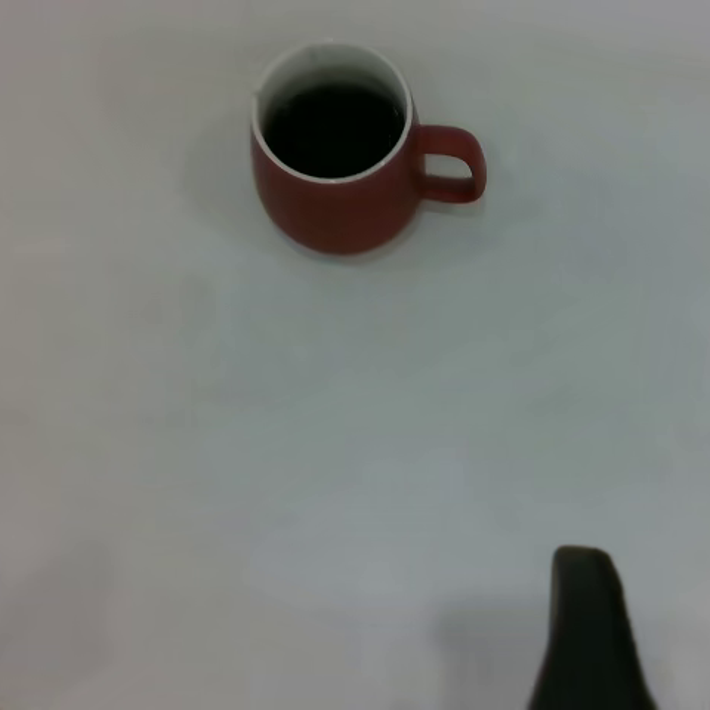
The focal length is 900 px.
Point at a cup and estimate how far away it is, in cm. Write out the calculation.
Location: (336, 193)
Edges: (310, 46), (398, 232)
Apparent span = √((398 - 310)² + (232 - 46)²) = 206 px
Actual span ≈ 10.9 cm
Distance from the camera = focal length · actual span / apparent span = 900 · 10.9 / 206 = 47.6 cm
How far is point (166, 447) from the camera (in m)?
0.49
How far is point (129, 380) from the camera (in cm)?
49.9
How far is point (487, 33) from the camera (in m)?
0.58
